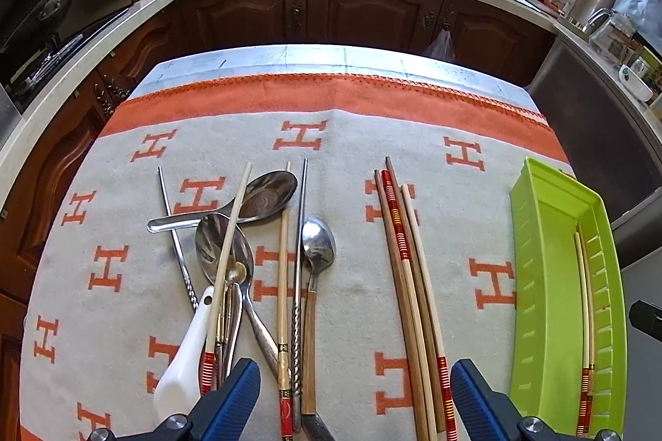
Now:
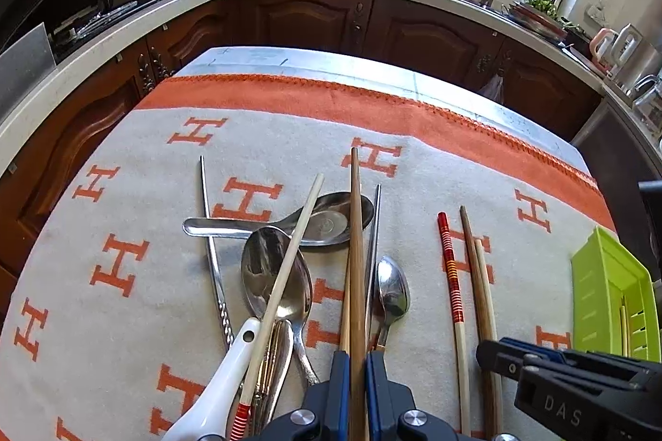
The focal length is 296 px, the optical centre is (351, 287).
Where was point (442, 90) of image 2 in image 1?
[373, 57]
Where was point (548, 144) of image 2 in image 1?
[488, 88]
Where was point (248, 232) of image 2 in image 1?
[198, 221]
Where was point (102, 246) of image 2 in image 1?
[93, 257]
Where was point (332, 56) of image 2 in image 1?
[267, 48]
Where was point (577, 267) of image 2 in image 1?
[515, 199]
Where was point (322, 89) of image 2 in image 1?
[256, 84]
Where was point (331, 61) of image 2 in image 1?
[265, 54]
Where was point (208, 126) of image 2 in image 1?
[162, 140]
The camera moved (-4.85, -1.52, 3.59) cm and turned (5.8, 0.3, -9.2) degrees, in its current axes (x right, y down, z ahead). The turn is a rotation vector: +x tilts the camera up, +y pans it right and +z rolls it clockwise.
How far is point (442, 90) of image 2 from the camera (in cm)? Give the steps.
In image 1: (373, 57)
Lens distortion: too large to triangulate
Estimated depth ≈ 33.8 cm
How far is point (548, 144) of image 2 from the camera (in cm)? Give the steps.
In image 1: (488, 88)
Lens distortion: too large to triangulate
Estimated depth ≈ 34.4 cm
